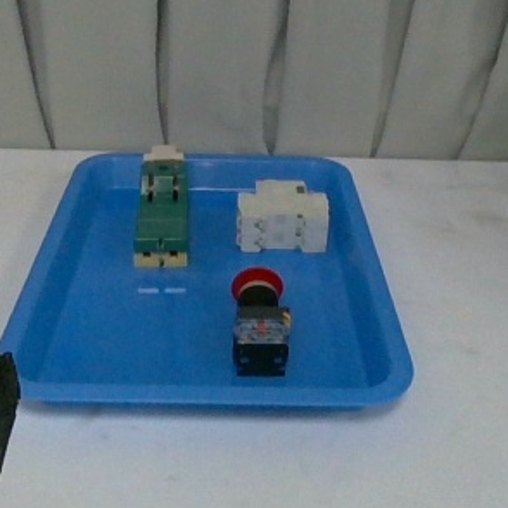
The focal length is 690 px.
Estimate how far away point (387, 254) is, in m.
0.59
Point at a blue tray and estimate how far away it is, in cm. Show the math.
Location: (113, 330)
Endpoints: (25, 278), (387, 283)
Apparent size = √((387 − 25)² + (283 − 278)²) = 362 px
Real size ≈ 26.0 cm
Depth = focal length × real size / apparent size = 690 × 26.0 / 362 = 49.6 cm
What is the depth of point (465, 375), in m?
0.47
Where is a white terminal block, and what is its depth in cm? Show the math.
Location: (282, 216)
Endpoints: (237, 215), (327, 215)
Apparent size = 327 − 237 = 90 px
Real size ≈ 7.5 cm
Depth = focal length × real size / apparent size = 690 × 7.5 / 90 = 57.5 cm
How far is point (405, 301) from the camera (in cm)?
53.3
